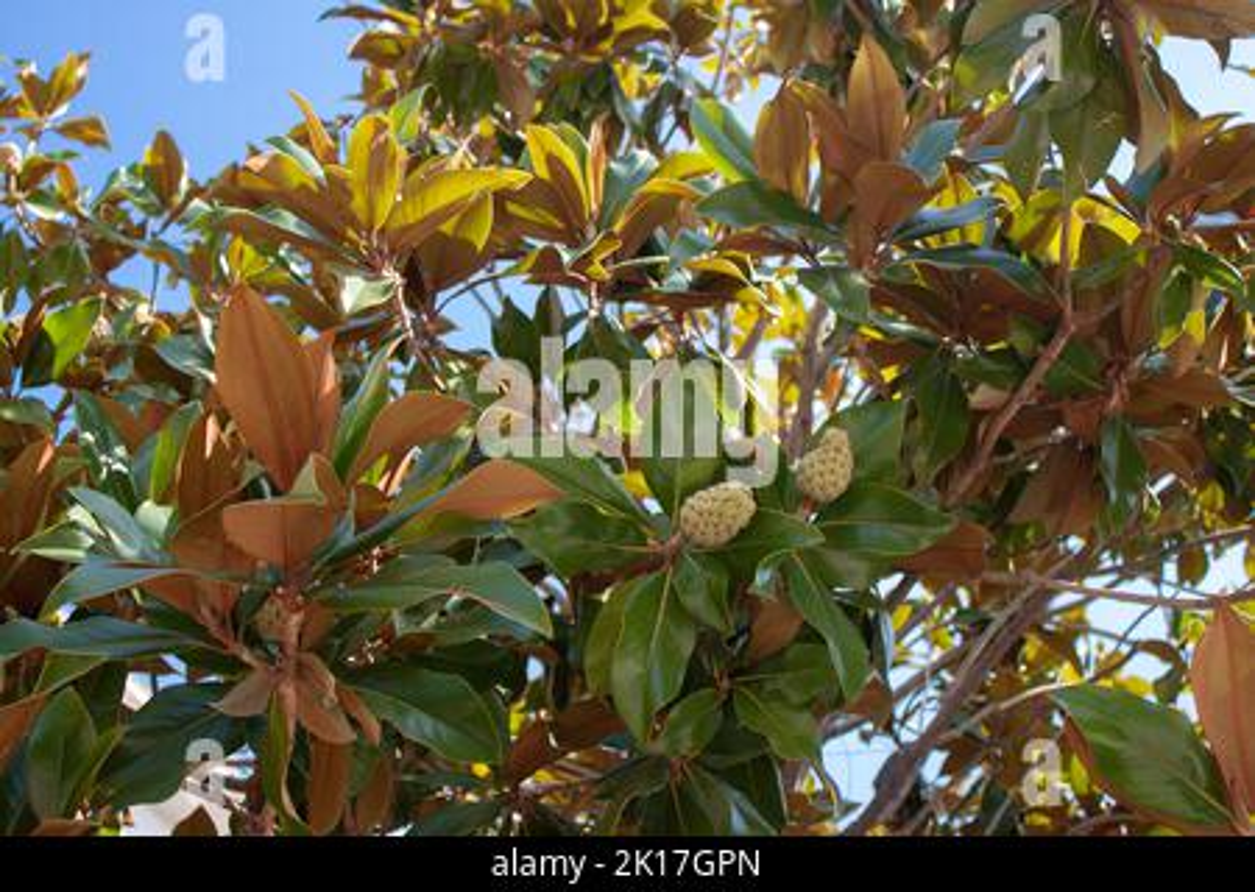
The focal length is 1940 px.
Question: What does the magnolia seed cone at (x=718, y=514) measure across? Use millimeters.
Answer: That'd be about 46 millimeters.

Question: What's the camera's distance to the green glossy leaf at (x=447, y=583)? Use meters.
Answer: 1.481 meters from the camera.

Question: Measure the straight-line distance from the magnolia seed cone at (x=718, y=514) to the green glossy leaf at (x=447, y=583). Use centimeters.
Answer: Straight line: 27.0 centimeters.

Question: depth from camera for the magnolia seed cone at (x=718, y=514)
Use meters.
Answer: That's 1.638 meters.

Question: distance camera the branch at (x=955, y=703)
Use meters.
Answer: Close to 2.102 meters.

